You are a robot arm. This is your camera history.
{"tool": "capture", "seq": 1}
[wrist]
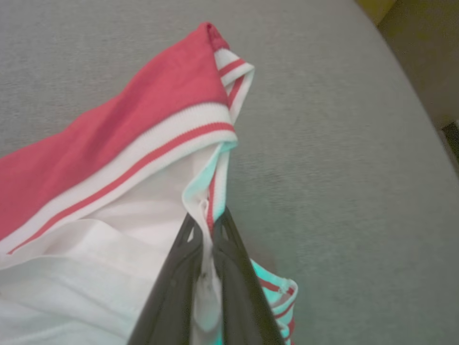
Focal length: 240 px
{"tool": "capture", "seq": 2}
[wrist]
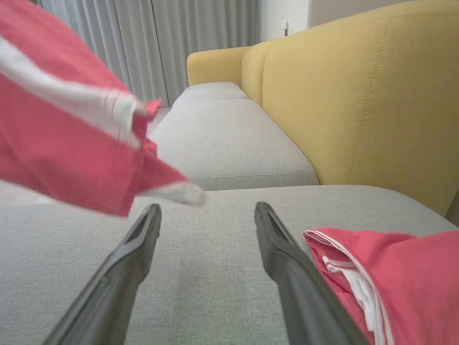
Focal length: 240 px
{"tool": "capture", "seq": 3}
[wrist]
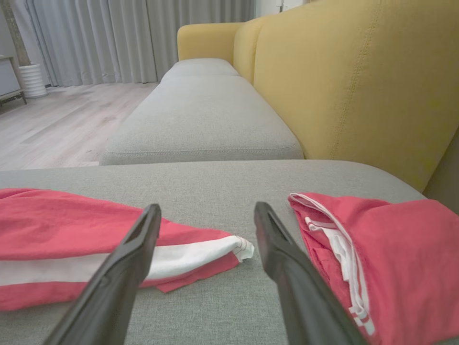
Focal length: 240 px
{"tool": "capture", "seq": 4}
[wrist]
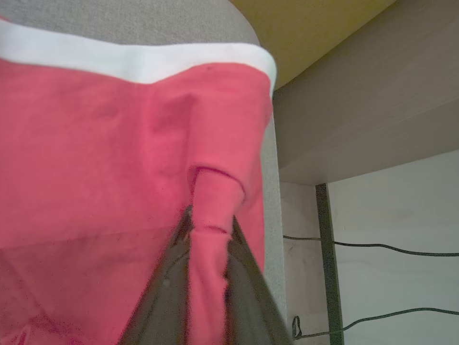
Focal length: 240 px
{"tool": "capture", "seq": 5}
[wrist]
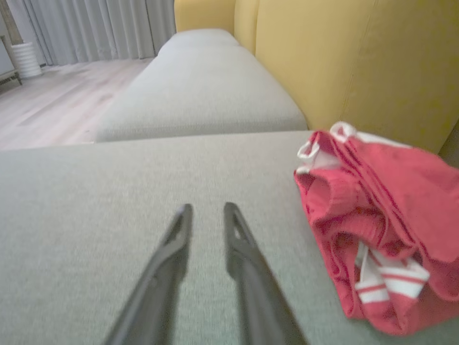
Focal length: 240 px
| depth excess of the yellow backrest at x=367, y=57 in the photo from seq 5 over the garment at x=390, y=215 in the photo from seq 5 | 32 cm |
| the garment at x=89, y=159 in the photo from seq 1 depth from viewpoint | 13 cm |
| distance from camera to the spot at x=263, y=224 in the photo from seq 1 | 17 cm |
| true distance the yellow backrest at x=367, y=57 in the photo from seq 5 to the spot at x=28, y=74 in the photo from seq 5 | 350 cm |
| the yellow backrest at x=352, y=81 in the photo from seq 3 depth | 53 cm |
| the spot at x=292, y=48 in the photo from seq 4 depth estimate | 45 cm |
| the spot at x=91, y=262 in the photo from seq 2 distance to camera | 27 cm |
